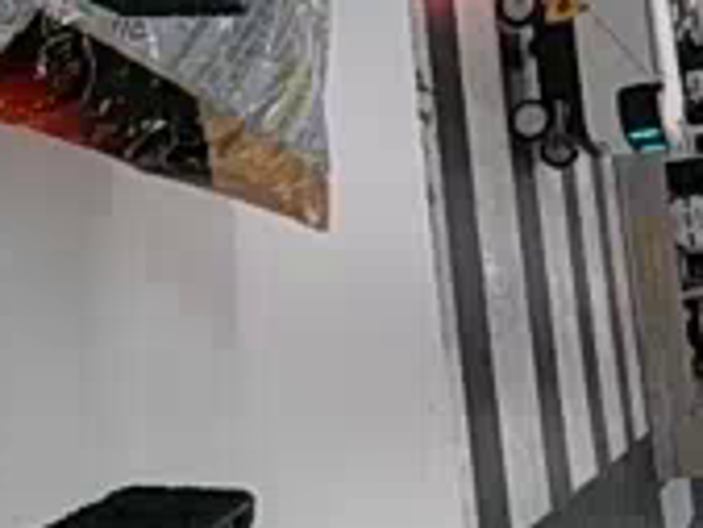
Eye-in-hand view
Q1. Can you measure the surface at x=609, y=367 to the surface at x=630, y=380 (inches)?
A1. about 25.5 inches

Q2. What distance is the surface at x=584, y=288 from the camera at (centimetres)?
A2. about 470.6 centimetres

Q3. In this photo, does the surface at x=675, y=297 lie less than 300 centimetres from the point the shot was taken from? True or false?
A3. false

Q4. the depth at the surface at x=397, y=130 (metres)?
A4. about 0.598 metres

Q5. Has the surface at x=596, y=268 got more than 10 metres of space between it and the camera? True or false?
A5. false

